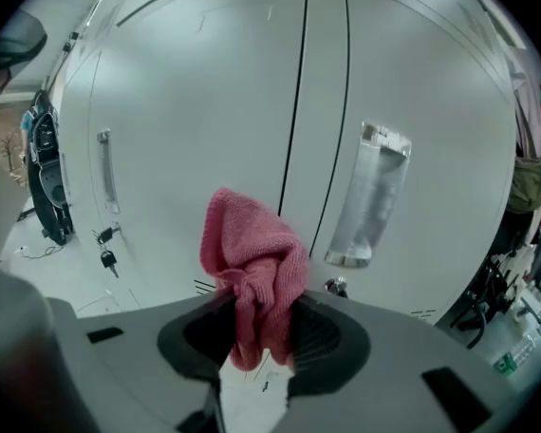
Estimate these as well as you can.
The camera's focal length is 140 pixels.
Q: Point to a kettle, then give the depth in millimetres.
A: kettle not visible
Q: the depth at point x=251, y=163, in millimetres? Number only.
A: 94
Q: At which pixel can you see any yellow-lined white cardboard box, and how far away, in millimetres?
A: can't see any yellow-lined white cardboard box
Q: What depth does the camera see point x=245, y=204 at, in millimetres? Number only.
A: 107
Q: Give me the range from the camera to the metal handle @ x=368, y=198. [millimetres] Number only.
A: 91
Q: Where in the image do you see any locker doors, and how far from the camera (in millimetres)?
A: x=198, y=94, 79 millimetres
